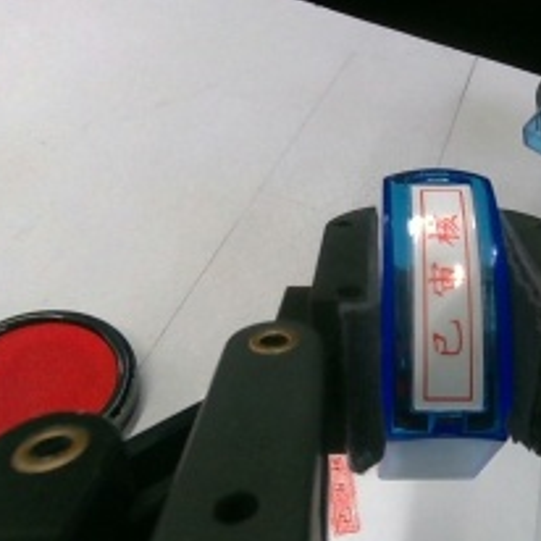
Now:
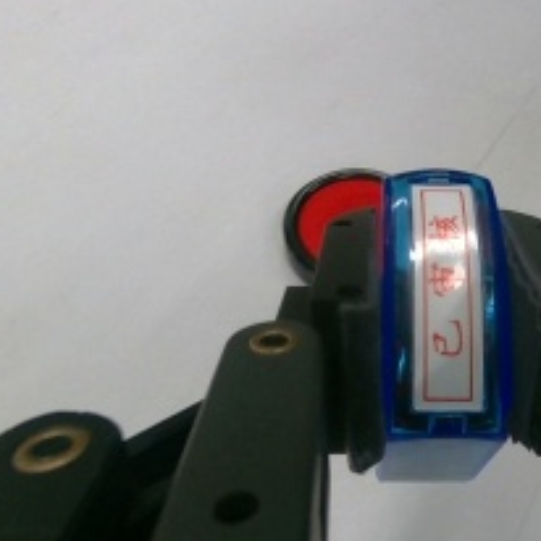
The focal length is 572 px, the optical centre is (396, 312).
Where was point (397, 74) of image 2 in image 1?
[103, 188]
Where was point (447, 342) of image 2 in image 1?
moved
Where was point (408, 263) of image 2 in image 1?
moved
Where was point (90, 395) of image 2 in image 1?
out of view
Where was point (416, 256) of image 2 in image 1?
moved
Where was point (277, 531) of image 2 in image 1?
on the gripper
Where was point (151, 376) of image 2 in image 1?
out of view
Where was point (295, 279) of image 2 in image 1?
out of view
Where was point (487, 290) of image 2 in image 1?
moved
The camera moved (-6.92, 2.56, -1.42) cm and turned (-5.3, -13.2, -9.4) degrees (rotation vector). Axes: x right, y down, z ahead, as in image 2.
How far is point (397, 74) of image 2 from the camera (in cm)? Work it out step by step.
Same point in image 1: (103, 188)
Lens distortion: small
With the camera's turn undone = (103, 188) rotated by (5.3, 13.2, 9.4) degrees = (275, 110)
Shift in x = 275 - 397 = -122 px
Pixels from centre = 275 - 396 = -121 px
Depth = (focal length * move right - pixels from centre * move ahead) / shift = (572 * (-6.92) - (-121) * (-1.42)) / (-122) = (-3958.24 - 171.82) / (-122) = -4130.06 / (-122) = 33.9 cm
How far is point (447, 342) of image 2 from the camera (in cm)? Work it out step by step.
Same point in image 1: it moved, so can't triangulate
Estimated depth ~ 9.8 cm
